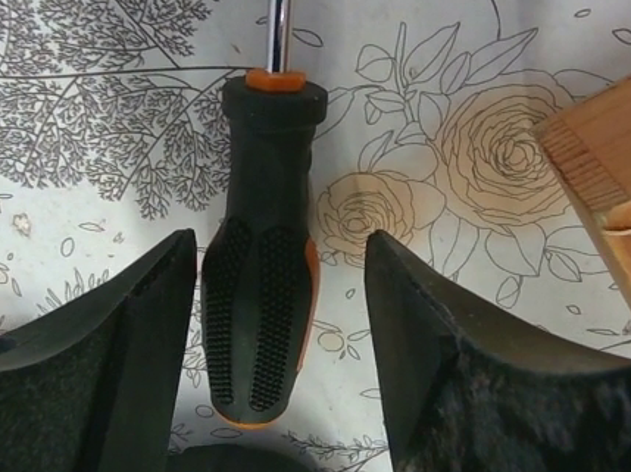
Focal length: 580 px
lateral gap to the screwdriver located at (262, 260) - Left: 0.004 metres
